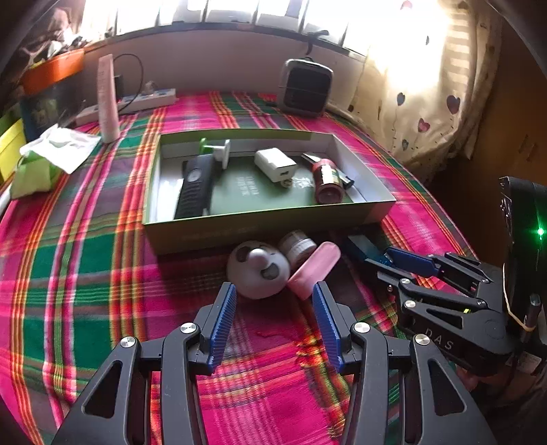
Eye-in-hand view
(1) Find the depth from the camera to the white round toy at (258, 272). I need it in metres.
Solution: 0.136 metres
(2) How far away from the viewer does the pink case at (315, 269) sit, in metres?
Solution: 0.141 metres
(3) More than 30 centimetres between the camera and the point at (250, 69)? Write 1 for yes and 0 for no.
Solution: 1
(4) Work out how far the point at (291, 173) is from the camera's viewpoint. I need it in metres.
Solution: 0.234 metres
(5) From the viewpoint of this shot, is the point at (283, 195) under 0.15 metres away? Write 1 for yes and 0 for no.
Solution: 0
